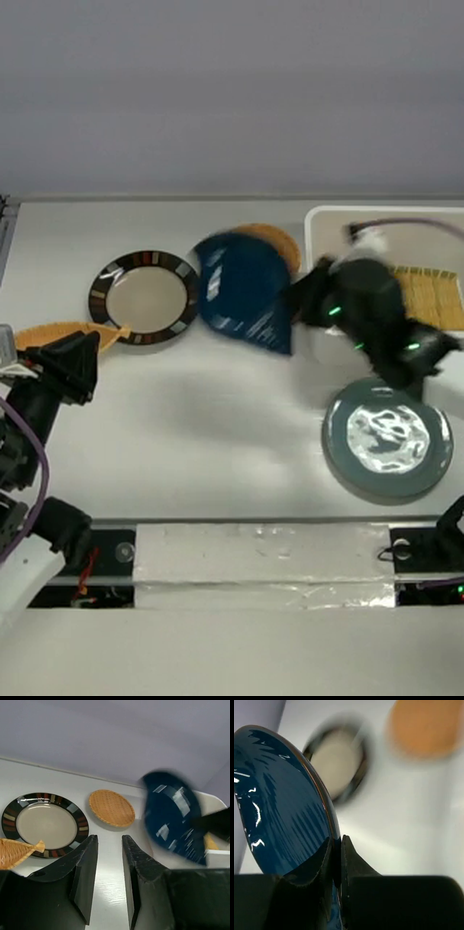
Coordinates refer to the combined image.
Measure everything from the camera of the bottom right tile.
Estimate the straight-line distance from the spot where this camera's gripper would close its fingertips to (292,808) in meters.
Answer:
0.06

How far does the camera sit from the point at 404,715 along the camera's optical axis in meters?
0.40

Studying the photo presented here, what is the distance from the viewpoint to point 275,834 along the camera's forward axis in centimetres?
19.5

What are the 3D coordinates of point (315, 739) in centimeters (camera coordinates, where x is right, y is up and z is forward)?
(-9.5, 21.6, 54.0)

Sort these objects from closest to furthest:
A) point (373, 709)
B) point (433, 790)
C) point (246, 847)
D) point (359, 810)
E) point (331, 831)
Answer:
1. point (331, 831)
2. point (433, 790)
3. point (359, 810)
4. point (373, 709)
5. point (246, 847)

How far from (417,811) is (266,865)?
266 millimetres

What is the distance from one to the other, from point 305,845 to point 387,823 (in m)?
0.23

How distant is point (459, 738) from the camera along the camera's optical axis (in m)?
0.33

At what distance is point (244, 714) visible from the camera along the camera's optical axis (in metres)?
0.64

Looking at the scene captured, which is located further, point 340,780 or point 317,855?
point 340,780

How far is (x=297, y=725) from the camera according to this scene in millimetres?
625

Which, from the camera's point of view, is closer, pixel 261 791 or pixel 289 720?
pixel 261 791

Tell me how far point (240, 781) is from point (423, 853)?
11.58 inches

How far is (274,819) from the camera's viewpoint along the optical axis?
0.630 feet

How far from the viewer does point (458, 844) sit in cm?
30.1

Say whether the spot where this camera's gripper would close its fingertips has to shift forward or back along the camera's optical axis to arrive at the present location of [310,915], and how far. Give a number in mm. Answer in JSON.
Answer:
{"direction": "back", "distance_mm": 93}

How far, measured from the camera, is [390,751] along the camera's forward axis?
409mm

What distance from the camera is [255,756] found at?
6.99 inches

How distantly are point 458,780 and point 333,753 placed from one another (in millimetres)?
296

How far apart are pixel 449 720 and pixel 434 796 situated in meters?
0.14

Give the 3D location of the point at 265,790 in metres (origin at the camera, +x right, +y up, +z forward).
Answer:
(-0.083, 0.024, 0.188)

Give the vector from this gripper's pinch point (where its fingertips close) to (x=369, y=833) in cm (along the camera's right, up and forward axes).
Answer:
(5.0, -1.9, 24.3)

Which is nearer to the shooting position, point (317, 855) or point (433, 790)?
point (317, 855)

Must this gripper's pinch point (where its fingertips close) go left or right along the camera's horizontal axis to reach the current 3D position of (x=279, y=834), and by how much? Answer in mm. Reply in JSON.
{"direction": "left", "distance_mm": 63}

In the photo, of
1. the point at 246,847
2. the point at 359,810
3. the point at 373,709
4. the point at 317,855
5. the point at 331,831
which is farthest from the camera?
the point at 246,847

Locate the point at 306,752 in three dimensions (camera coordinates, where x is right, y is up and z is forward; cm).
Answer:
(-12.3, 17.9, 54.0)

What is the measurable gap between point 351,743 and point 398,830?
251 millimetres
